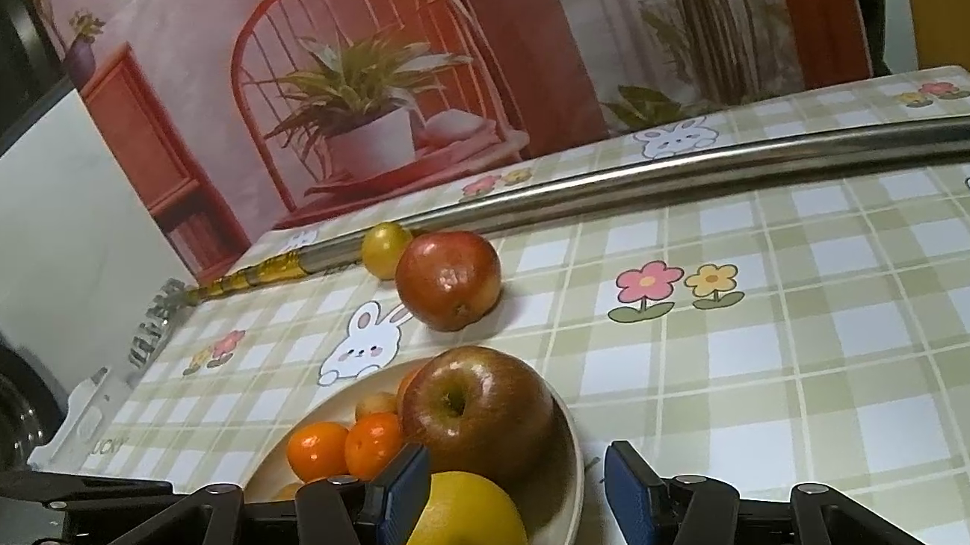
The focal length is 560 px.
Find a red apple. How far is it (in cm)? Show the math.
Pixel: (450, 275)
Edge pixels: (395, 281), (501, 281)
Apparent size = 501 - 395 = 106 px
Real size ~ 7.0 cm
Depth = focal length * real size / apparent size = 560 * 7.0 / 106 = 37.0 cm
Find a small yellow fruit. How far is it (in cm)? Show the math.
Pixel: (383, 244)
Edge pixels: (371, 272), (395, 222)
Apparent size = sqrt((395 - 371)**2 + (272 - 222)**2) = 55 px
Real size ~ 4.6 cm
Depth = focal length * real size / apparent size = 560 * 4.6 / 55 = 46.8 cm
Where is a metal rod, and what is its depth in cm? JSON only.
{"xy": [960, 136], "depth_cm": 27.9}
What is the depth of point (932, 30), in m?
0.41
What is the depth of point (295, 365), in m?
0.42
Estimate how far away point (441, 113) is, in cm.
75.3
